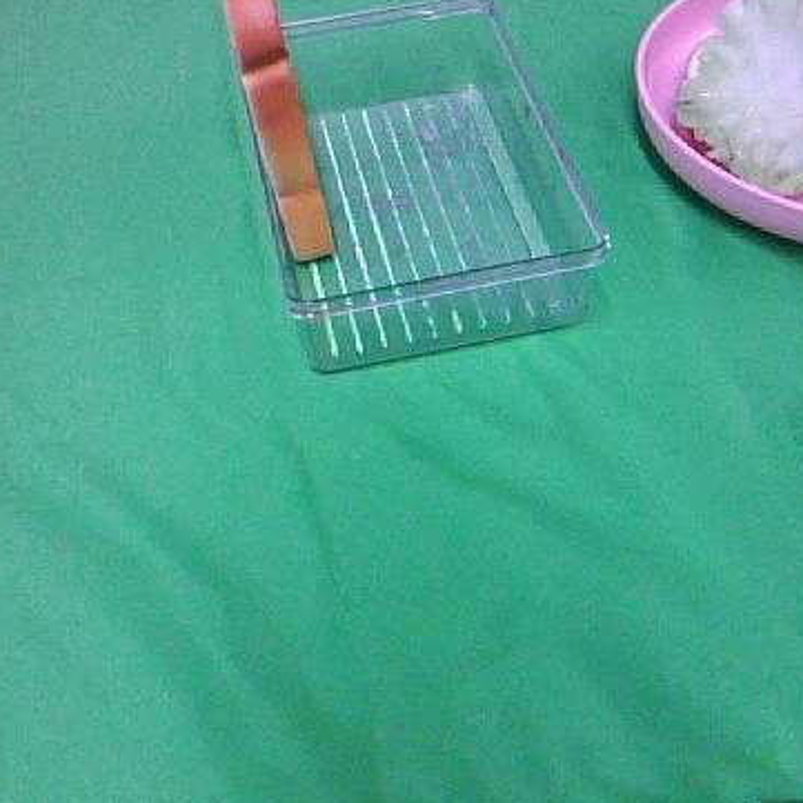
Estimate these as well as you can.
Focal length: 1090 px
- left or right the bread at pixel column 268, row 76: left
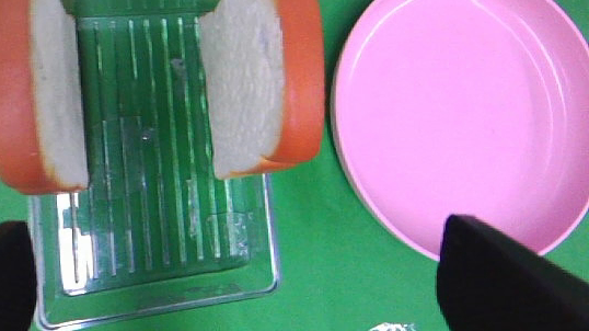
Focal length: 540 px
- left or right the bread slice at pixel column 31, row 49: left
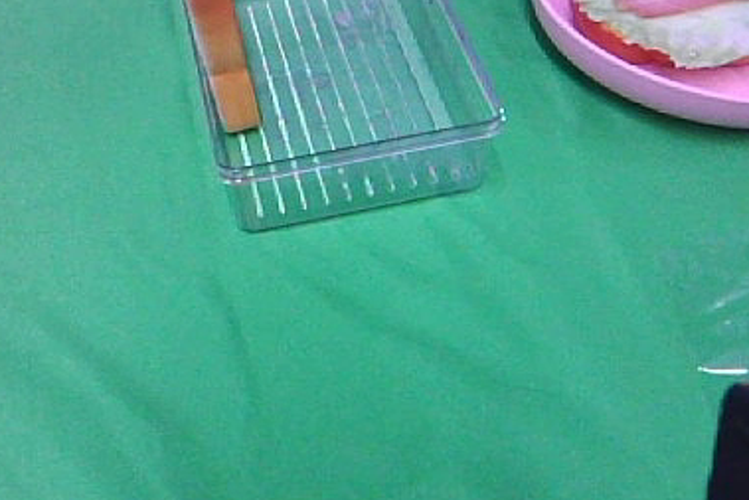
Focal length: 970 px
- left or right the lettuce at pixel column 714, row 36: right
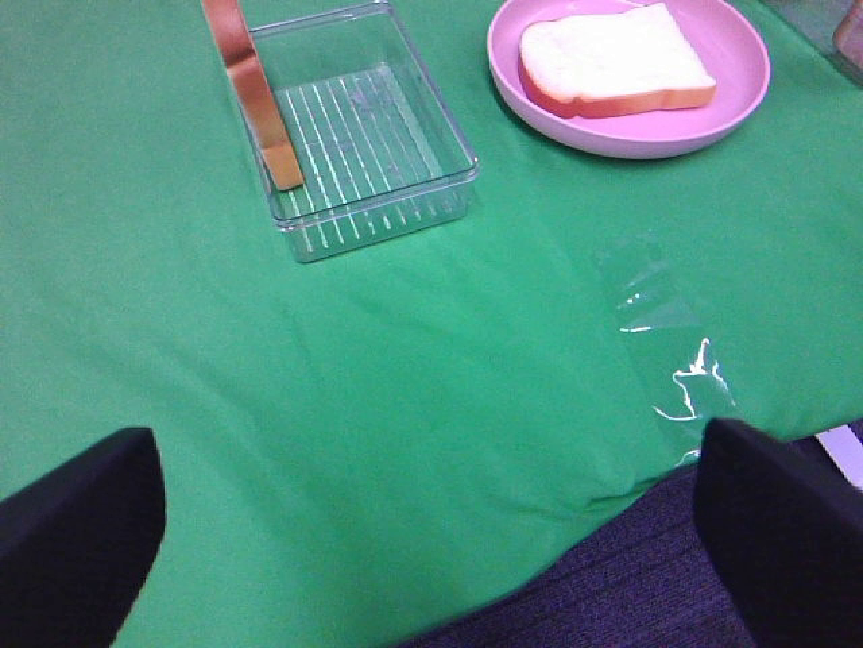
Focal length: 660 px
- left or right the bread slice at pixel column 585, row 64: right
